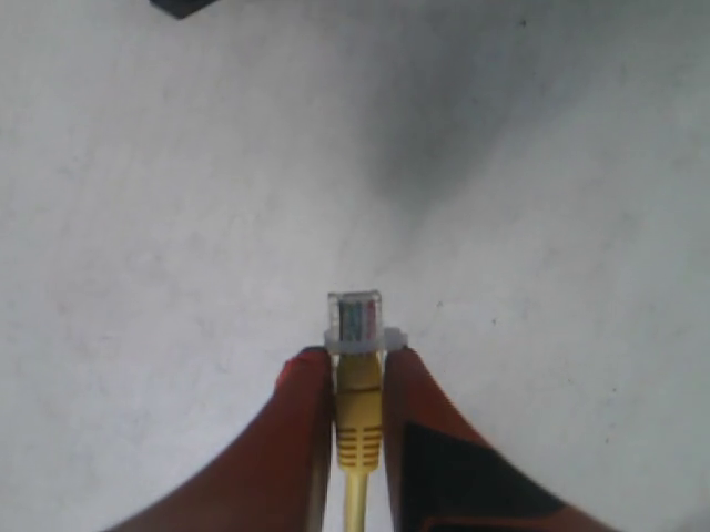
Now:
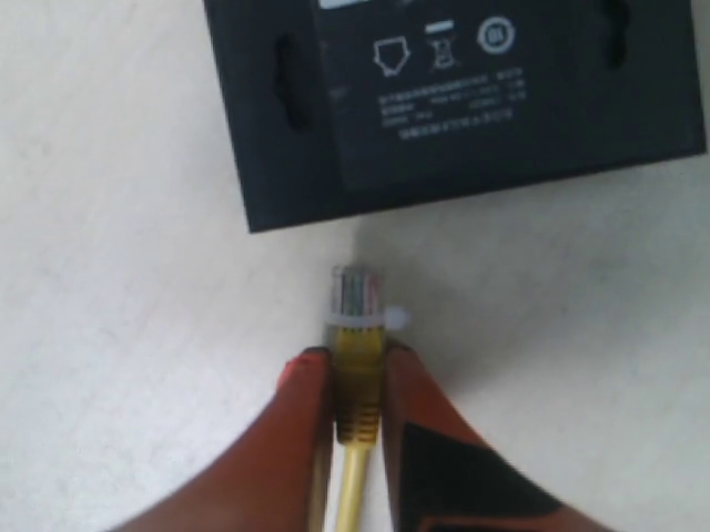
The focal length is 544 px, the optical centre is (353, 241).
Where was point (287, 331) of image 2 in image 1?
[207, 140]
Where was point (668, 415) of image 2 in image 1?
[500, 130]
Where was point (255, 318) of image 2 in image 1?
[179, 135]
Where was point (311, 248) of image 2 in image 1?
[207, 67]
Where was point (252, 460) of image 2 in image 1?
on the gripper
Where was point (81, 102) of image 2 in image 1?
out of view
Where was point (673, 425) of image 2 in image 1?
[506, 137]
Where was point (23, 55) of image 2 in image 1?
out of view
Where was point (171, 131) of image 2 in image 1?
out of view
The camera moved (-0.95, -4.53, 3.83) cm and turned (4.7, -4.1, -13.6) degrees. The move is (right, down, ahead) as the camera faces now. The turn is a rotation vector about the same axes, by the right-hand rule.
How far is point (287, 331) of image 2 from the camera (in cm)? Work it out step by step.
Match in image 1: (207, 140)
Lens distortion: small
With the camera's turn undone = (207, 140) rotated by (-4.7, 4.1, 13.6) degrees = (271, 160)
Disparity in y = 160 - 331 = -171 px
Pixels from centre = 160 - 241 = -81 px
Depth = (focal length * move down - pixels from centre * move ahead) / disparity = (544 * (-4.53) - (-81) * 3.83) / (-171) = (-2464.32 - (-310.23)) / (-171) = -2154.09 / (-171) = 12.6 cm
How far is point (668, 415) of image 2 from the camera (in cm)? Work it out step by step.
Match in image 1: (500, 130)
Lens distortion: small
With the camera's turn undone = (500, 130) rotated by (-4.7, 4.1, 13.6) degrees = (558, 216)
Disparity in y = 216 - 415 = -199 px
Pixels from centre = 216 - 241 = -25 px
Depth = (focal length * move down - pixels from centre * move ahead) / disparity = (544 * (-4.53) - (-25) * 3.83) / (-199) = (-2464.32 - (-95.75)) / (-199) = -2368.57 / (-199) = 11.9 cm
